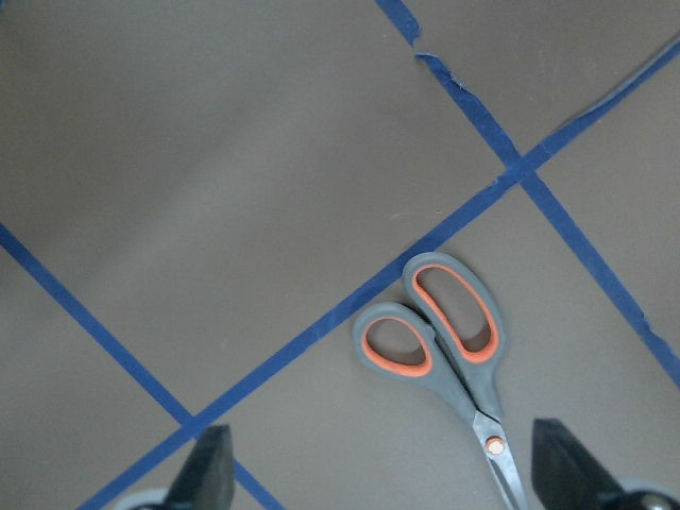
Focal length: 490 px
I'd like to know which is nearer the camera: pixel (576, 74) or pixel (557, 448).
Pixel (557, 448) sits closer.

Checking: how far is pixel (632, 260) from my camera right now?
Depth: 26.1 cm.

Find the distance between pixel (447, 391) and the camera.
Somewhere near 27.8 cm.

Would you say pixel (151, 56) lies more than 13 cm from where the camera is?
Yep

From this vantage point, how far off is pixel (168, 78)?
It's 25.2 cm away.

